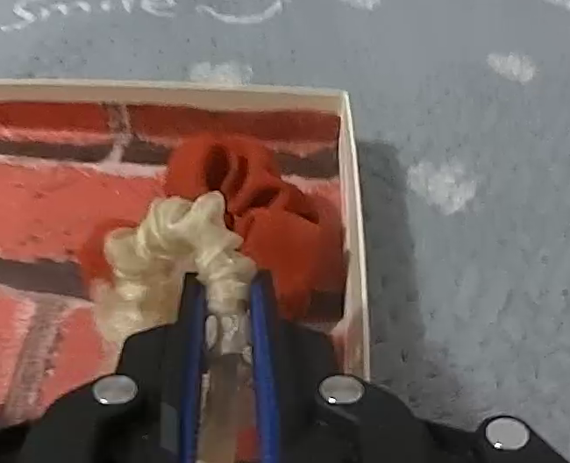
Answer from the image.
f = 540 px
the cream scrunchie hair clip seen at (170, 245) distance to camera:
12.9 cm
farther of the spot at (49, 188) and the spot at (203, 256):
the spot at (49, 188)
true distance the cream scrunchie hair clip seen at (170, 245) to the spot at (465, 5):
38.7 cm
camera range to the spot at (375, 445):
6.8 cm
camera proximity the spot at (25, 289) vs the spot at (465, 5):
the spot at (25, 289)
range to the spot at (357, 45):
36.4 cm
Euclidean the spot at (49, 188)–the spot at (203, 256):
16.2 cm
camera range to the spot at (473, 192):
26.7 cm
